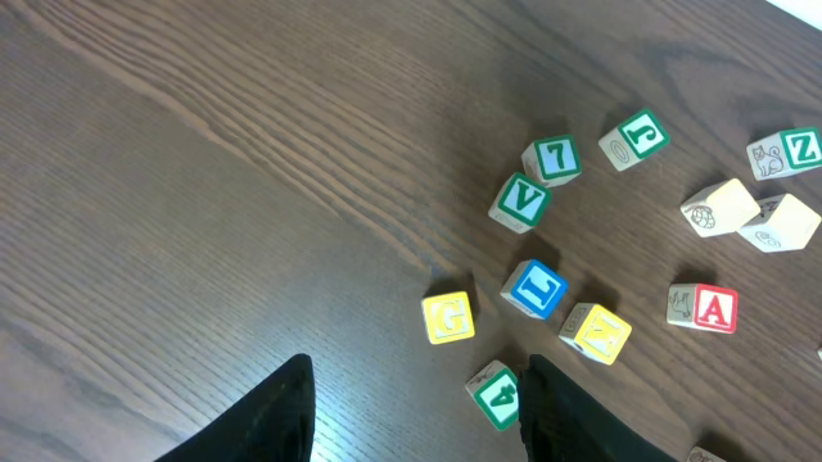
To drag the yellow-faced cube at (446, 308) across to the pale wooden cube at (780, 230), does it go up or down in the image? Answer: up
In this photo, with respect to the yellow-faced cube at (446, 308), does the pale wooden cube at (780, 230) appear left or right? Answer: right
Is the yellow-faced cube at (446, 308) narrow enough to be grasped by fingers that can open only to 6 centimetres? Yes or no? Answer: yes
